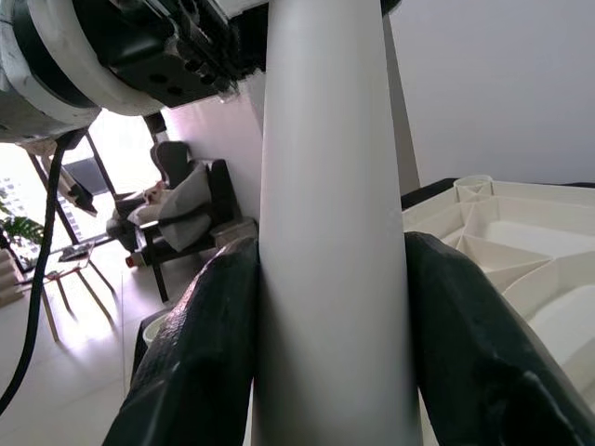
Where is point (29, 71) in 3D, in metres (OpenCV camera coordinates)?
(-0.098, -0.054, 0.137)

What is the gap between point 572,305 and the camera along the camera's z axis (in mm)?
269

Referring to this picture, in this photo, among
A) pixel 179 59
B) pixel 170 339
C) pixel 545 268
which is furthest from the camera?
pixel 545 268

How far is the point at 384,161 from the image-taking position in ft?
0.270

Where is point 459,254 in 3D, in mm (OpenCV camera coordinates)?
(32, 7, 75)

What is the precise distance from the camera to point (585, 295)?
0.276 meters

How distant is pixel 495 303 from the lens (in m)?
0.062

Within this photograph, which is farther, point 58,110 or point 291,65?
point 58,110

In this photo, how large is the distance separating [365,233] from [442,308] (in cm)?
2.0

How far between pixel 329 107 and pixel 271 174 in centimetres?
2.0

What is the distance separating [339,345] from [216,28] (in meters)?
0.104

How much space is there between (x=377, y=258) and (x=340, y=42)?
0.171 ft

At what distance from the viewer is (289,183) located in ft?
0.269

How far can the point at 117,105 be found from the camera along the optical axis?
0.470ft

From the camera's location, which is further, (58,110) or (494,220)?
(494,220)

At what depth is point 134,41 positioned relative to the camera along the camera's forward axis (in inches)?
4.71

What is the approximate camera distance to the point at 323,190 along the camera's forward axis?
0.256 feet

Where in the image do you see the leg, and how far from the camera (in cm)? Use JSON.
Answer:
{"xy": [330, 233], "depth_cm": 7.5}
